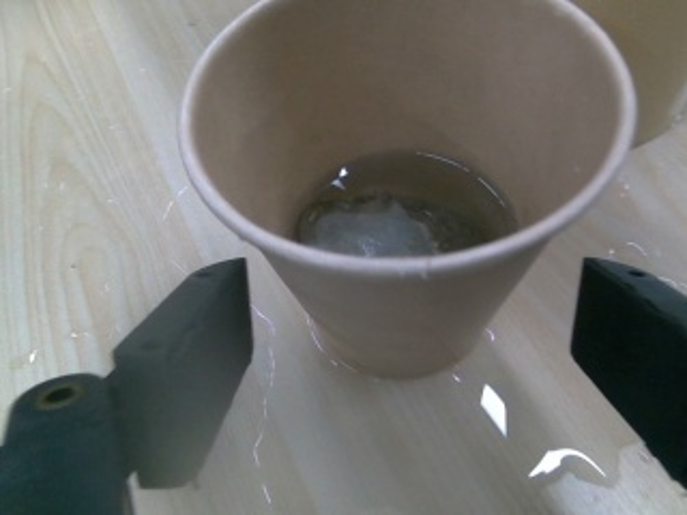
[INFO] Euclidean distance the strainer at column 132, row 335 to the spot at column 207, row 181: not in this picture
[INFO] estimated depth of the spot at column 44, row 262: 17.1 cm
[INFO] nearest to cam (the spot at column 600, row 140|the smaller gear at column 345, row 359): smaller gear not found
